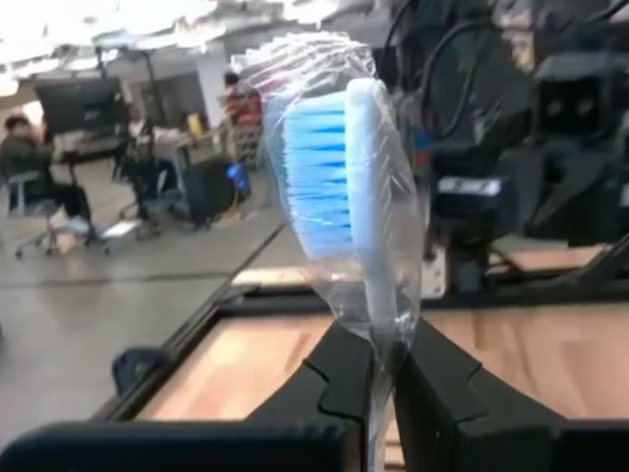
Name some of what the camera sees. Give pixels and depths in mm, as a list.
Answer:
- plastic-wrapped toothbrush (346,172): 82 mm

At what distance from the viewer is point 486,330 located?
528 mm

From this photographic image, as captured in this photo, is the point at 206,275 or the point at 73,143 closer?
the point at 206,275

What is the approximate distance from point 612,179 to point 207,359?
0.485 metres

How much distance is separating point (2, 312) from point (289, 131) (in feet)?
12.599

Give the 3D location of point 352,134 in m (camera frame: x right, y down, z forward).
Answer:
(0.007, -0.018, 0.081)

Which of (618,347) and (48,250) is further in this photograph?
(48,250)

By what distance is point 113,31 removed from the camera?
15.493ft

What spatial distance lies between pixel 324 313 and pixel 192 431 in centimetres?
61.4

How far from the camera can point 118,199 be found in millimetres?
4616

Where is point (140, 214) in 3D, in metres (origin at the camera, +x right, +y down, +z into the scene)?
(-1.708, -0.206, 4.560)

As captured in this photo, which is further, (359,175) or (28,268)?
(28,268)

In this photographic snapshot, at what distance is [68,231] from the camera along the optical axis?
4306 millimetres

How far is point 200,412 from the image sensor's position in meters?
0.484

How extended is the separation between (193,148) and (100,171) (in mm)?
918

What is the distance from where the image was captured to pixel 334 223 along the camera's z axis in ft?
0.276

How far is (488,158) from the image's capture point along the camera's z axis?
1.082 ft

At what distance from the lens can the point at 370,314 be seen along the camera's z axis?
86mm
